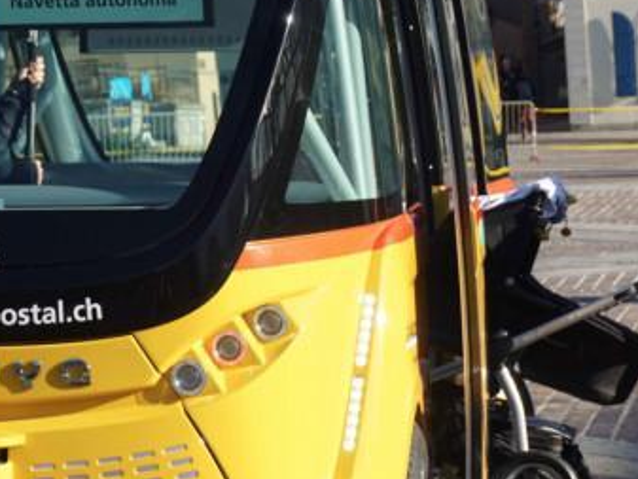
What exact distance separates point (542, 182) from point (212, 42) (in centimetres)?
198

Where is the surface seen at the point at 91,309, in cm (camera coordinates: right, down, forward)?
(-53, 16, 591)

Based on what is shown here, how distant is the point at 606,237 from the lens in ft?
79.6

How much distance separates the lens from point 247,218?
6.08 meters

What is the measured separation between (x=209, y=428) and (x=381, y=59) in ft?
4.08

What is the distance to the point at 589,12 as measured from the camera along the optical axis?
63.6 m

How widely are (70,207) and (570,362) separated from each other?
2.61 metres

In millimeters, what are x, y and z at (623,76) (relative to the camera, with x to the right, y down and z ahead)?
(7731, -4131, 63594)

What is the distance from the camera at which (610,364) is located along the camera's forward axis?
8.28m

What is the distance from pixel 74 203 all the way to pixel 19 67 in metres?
0.52

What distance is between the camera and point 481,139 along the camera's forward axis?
819 centimetres

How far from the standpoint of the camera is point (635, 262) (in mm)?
20939

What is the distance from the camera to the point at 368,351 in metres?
6.26

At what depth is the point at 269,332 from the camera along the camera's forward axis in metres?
6.02

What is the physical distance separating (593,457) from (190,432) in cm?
509

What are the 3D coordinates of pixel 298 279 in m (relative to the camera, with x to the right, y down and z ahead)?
(-0.05, 0.10, 6.09)

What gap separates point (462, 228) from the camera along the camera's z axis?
262 inches

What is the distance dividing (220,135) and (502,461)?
239 centimetres
